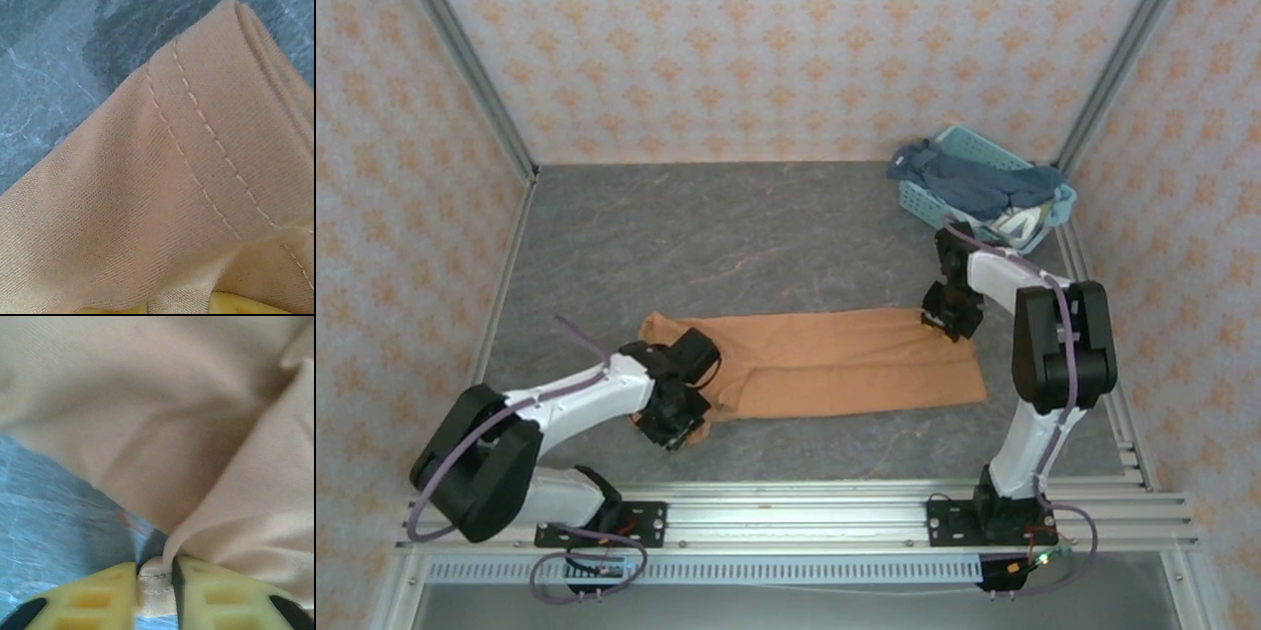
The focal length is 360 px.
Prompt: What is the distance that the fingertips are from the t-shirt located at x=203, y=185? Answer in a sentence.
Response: From the fingertips, the distance to the t-shirt located at x=203, y=185 comes to 39 mm.

